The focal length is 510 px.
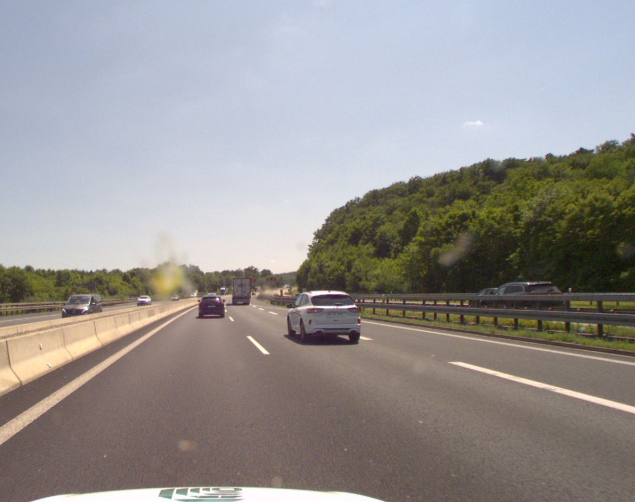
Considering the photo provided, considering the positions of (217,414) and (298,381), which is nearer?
(217,414)

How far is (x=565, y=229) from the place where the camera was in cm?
6195

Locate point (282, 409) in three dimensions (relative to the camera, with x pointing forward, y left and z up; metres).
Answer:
(6.71, 0.51, -2.06)

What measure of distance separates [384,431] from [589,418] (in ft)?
8.59

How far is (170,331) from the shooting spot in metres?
20.8

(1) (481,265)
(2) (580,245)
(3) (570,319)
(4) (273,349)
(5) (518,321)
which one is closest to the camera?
(4) (273,349)

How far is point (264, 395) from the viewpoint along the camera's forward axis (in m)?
7.71

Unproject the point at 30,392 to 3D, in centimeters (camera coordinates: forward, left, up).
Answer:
(719, 453, -220)

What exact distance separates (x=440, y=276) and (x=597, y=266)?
25.2 metres

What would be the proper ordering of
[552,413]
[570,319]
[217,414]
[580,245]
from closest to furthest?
[217,414], [552,413], [570,319], [580,245]

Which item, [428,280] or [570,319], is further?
[428,280]

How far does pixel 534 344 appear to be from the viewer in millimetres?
16831

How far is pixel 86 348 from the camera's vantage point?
41.8 ft

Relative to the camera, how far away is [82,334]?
12908mm

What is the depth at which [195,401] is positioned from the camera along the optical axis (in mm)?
6979

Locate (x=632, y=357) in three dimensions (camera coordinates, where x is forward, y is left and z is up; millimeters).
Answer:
(13635, -6848, -2486)

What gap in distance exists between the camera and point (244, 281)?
74062mm

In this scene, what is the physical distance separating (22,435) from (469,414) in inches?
211

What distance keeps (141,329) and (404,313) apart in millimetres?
15529

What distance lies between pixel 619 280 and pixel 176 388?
184 ft

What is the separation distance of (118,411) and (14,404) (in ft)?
5.57

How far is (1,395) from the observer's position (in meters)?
6.88

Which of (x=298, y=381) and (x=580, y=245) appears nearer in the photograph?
(x=298, y=381)
